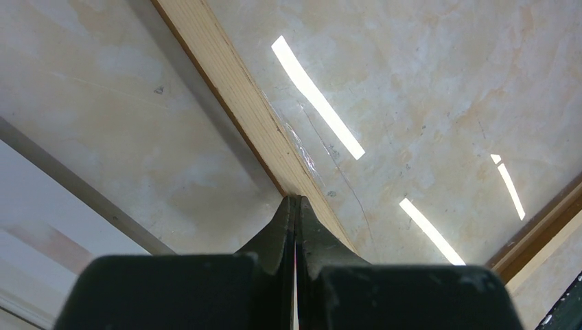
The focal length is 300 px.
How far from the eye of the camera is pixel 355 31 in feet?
0.540

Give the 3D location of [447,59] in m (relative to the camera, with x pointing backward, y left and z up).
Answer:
(-0.192, -0.099, 0.069)

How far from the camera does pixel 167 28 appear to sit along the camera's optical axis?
0.132 metres

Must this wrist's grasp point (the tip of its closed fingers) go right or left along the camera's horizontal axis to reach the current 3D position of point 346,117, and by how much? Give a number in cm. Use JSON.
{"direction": "right", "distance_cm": 3.0}

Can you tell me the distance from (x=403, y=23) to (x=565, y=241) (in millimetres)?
284

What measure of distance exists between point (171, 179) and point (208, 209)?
2.4 cm

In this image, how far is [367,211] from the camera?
19.3 centimetres

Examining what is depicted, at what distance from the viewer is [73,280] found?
13.4 centimetres

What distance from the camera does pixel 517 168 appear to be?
24.1 centimetres

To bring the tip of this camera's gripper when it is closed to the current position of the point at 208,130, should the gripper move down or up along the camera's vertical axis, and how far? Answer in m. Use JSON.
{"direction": "up", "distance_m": 0.036}

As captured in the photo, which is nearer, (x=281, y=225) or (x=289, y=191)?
(x=281, y=225)

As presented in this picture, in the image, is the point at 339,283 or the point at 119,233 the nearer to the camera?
the point at 339,283

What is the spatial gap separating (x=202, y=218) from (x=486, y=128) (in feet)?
0.682

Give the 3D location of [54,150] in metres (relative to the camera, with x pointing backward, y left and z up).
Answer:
(-0.125, 0.103, 0.006)

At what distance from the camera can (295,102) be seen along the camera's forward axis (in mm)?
160

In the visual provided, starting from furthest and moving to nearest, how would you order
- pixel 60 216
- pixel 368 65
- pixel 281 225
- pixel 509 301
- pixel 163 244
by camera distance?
pixel 368 65
pixel 163 244
pixel 60 216
pixel 281 225
pixel 509 301

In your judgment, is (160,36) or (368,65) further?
(368,65)

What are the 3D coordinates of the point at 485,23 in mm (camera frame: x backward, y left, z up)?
(-198, -128, 95)

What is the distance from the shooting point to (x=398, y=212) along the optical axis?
203mm

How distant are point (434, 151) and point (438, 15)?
0.087m

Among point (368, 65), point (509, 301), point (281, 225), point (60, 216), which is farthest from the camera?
point (368, 65)

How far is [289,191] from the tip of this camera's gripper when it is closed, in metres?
0.007

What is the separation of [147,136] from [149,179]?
21mm

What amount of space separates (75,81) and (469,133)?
23.6 centimetres

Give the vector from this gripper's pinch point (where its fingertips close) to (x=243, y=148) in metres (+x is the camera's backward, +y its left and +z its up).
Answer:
(-0.006, 0.027, 0.028)

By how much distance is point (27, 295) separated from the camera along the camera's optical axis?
0.128 m

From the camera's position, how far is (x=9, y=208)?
0.393ft
